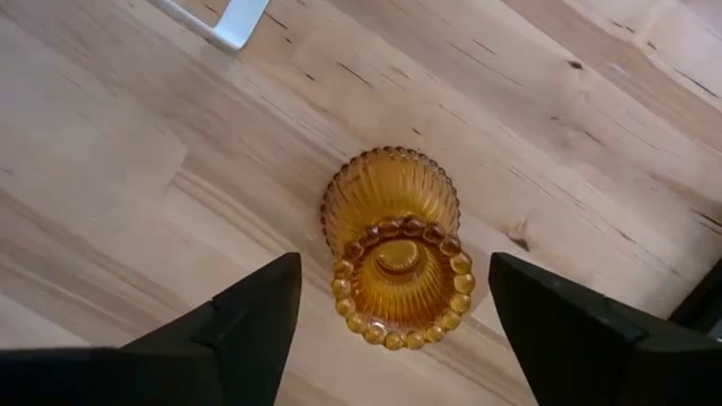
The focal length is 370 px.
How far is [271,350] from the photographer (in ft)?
0.266

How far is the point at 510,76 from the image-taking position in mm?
176

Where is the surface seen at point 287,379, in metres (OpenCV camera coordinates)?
(-0.047, 0.099, 0.207)

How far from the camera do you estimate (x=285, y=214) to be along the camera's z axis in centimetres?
19.0

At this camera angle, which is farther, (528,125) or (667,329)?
(528,125)

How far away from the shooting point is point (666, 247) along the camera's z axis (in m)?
0.191

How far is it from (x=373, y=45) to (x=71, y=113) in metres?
0.154

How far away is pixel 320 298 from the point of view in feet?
0.649

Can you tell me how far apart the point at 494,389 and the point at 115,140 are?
0.244 m

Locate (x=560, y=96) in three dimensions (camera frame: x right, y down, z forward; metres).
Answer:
(0.093, -0.053, 0.178)

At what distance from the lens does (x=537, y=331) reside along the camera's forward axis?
8.3cm

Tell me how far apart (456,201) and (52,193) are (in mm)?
208

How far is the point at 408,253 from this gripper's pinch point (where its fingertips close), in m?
0.011

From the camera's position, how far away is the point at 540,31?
0.566 ft

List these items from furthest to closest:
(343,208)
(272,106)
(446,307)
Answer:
(272,106) → (343,208) → (446,307)

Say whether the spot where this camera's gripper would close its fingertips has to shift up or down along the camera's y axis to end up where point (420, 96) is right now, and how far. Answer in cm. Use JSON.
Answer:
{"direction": "up", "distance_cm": 7.1}

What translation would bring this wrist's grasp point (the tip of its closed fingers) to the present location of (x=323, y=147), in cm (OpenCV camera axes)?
(-3.4, -4.7, 7.4)

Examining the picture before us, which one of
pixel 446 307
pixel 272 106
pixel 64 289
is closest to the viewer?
pixel 446 307

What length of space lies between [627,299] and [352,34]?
199mm

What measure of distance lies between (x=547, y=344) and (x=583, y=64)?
15.2 centimetres

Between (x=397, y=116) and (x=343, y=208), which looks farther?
(x=397, y=116)

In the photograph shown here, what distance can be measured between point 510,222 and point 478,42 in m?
0.090

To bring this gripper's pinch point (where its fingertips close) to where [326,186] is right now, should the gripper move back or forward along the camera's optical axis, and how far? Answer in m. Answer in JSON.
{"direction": "forward", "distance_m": 0.076}

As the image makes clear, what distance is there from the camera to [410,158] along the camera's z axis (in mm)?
173

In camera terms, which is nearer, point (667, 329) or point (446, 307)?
point (667, 329)

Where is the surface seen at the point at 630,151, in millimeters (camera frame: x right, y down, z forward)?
(131, -27, 183)

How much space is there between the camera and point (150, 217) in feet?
0.627
